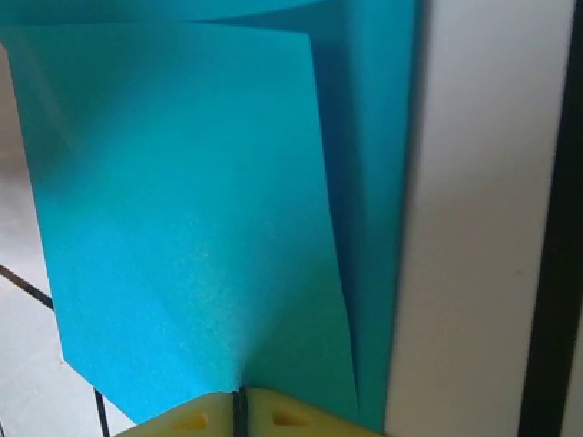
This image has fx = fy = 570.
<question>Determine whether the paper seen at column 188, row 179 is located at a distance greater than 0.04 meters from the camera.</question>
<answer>Yes</answer>
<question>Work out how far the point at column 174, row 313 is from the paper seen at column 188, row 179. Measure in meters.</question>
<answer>0.028</answer>
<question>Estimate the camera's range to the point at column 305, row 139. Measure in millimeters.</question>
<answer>67</answer>
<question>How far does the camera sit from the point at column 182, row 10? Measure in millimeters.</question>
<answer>74</answer>
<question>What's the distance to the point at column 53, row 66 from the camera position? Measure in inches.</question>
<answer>3.9</answer>
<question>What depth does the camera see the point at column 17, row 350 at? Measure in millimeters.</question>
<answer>175</answer>
